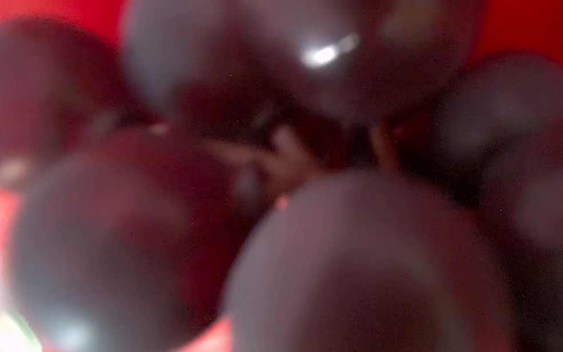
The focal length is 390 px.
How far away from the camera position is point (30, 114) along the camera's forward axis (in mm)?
69

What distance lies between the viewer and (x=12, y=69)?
7.0 cm

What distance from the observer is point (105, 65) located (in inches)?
2.86

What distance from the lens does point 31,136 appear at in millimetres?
69

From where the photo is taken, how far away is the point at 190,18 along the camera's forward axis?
63mm

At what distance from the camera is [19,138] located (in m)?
0.069

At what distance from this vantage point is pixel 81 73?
71 mm

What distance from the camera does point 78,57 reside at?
72 mm

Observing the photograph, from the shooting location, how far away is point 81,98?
0.070 metres
